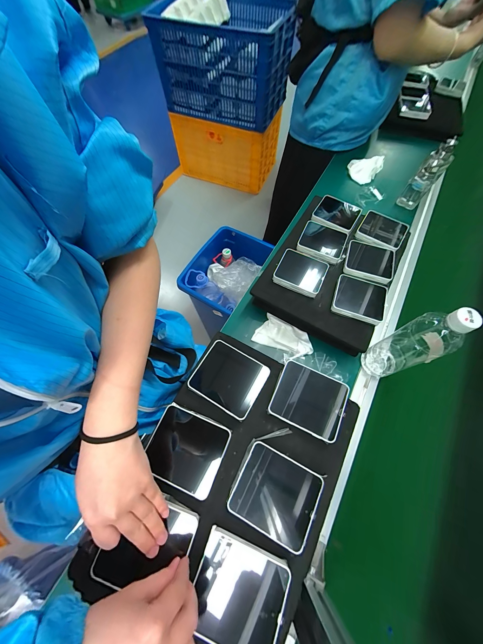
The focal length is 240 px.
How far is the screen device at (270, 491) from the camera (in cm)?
29.2
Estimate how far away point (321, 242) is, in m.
0.525
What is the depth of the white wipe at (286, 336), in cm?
51.5
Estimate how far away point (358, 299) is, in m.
0.462
